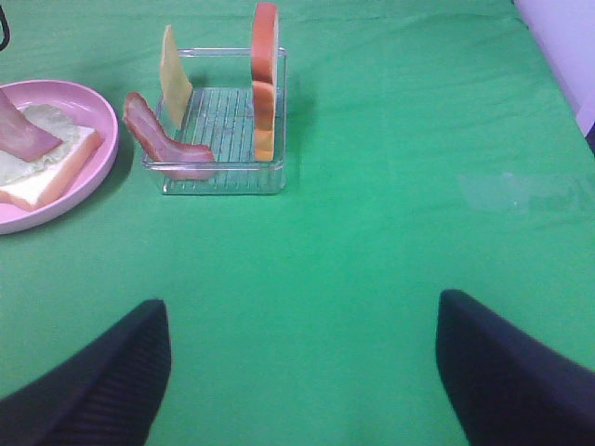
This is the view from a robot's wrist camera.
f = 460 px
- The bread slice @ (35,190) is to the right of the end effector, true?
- No
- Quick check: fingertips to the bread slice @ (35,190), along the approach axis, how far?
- Roughly 0.317 m.
